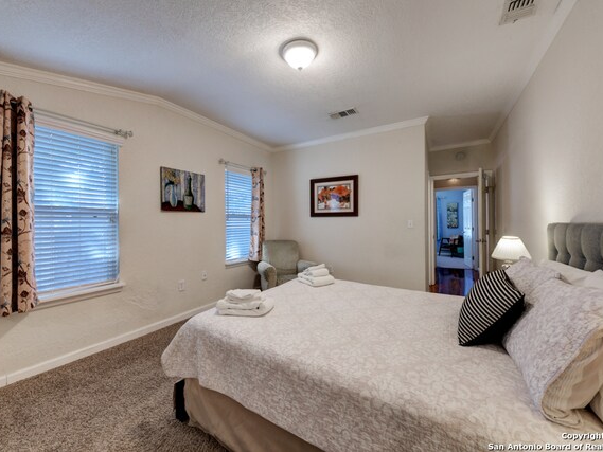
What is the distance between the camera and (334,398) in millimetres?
970

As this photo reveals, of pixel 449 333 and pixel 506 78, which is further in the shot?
pixel 506 78

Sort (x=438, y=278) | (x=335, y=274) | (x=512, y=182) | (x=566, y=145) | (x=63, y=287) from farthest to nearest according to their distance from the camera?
1. (x=438, y=278)
2. (x=335, y=274)
3. (x=512, y=182)
4. (x=63, y=287)
5. (x=566, y=145)

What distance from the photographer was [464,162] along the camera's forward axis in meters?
4.38

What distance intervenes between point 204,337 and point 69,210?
1.78 metres

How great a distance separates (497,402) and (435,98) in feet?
9.41

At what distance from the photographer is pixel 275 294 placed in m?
2.04

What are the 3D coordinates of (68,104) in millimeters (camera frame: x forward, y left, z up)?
(2109, 2005, 1046)

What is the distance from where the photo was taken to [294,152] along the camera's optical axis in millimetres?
4307

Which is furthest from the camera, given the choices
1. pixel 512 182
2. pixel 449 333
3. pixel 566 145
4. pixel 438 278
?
pixel 438 278

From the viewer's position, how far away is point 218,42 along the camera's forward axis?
72.9 inches

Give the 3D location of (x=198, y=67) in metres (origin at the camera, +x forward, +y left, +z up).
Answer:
(2.14, 0.88, 1.36)

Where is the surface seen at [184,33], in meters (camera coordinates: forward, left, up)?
(1.75, 0.82, 1.35)

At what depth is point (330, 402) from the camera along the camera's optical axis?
0.98 metres

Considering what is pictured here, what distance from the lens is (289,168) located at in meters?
4.34

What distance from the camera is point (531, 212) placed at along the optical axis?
248 centimetres

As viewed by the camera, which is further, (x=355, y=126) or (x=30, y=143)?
(x=355, y=126)

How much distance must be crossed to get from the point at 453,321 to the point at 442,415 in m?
0.82

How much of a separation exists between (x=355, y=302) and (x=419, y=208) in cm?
197

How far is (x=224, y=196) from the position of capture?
3.54 metres

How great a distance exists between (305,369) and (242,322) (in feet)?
1.76

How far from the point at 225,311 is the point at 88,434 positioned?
3.24 feet

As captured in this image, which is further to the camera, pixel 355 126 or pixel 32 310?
pixel 355 126
